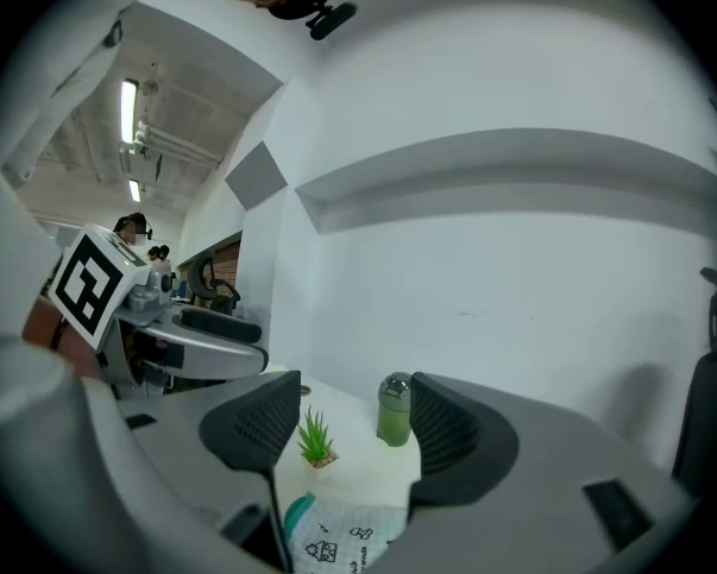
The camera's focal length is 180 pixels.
how far away is point (379, 341) from the camera in this shot
(in inches) Round it.
Answer:
About 23 inches
Would you say point (490, 264) sits under 10 inches away from the camera? Yes or no?
Answer:
No
Find the depth of point (220, 265). (in inches) Round it.
Answer:
About 61 inches
Point (409, 251) — depth (inches)? Round it.
Answer:
About 21 inches
